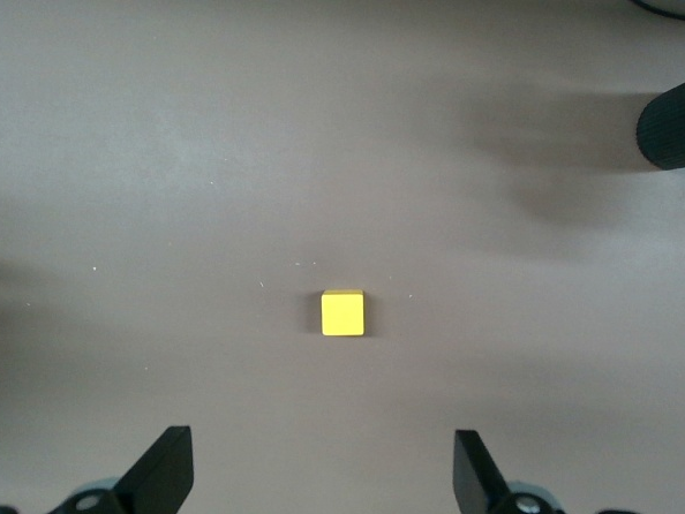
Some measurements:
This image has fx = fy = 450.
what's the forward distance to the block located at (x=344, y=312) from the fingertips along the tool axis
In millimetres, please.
371
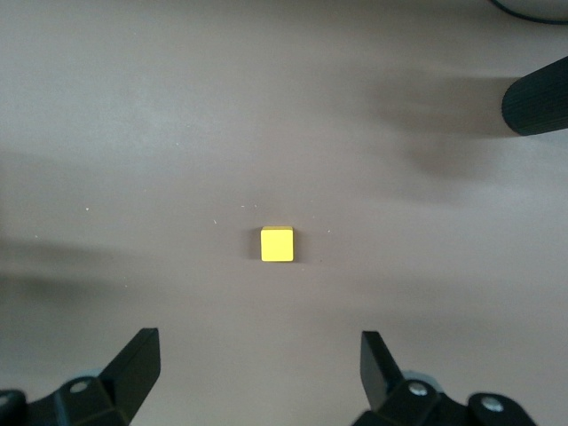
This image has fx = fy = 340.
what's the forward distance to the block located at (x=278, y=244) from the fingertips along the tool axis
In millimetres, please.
373
